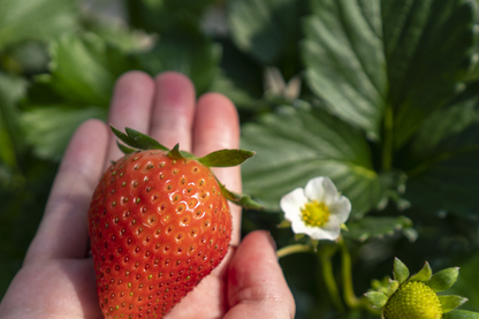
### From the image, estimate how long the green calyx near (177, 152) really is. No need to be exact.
Around 5cm.

